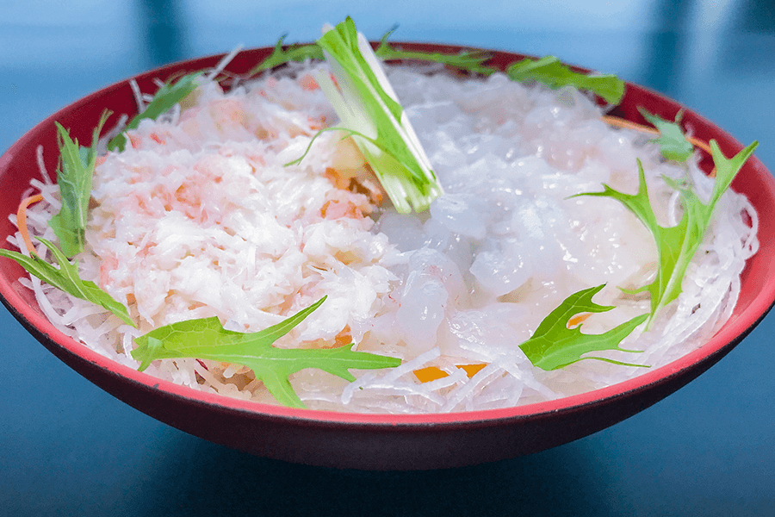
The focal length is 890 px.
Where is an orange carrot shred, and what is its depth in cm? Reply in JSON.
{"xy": [442, 374], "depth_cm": 21.4}
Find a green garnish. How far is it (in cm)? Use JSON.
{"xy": [256, 351], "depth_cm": 20.0}
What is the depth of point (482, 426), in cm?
17.8
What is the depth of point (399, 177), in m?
0.267
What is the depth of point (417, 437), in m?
0.179
